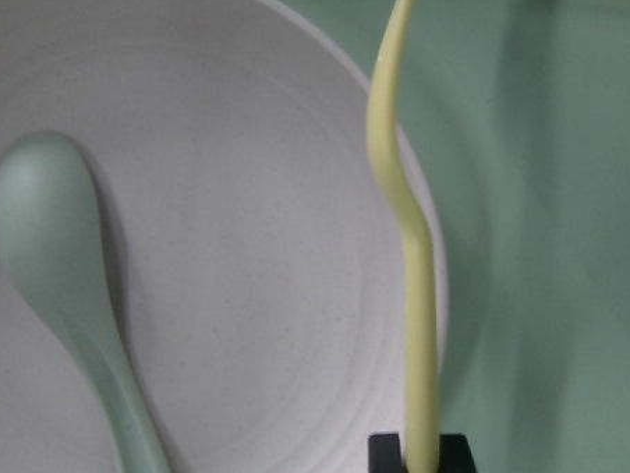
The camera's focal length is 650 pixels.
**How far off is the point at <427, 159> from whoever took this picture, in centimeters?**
Approximately 20.3 cm.

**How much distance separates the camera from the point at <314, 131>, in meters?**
Approximately 0.201 m.

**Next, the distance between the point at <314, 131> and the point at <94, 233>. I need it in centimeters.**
Approximately 7.7 cm.

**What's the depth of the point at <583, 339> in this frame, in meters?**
Approximately 0.199 m.

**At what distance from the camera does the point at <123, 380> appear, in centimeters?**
Approximately 21.3 cm.

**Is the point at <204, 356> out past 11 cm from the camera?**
Yes.

